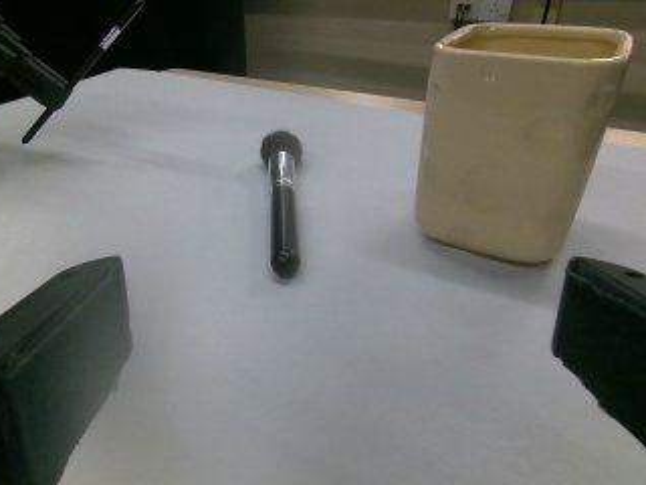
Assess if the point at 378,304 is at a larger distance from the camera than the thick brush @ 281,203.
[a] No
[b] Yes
a
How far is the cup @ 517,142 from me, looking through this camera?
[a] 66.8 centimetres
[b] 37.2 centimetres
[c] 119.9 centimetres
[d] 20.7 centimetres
d
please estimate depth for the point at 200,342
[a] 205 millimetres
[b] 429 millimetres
a
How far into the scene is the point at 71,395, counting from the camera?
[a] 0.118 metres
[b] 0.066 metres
b
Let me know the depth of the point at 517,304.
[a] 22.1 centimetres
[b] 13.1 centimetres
a
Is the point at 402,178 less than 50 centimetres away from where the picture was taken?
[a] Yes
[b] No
a
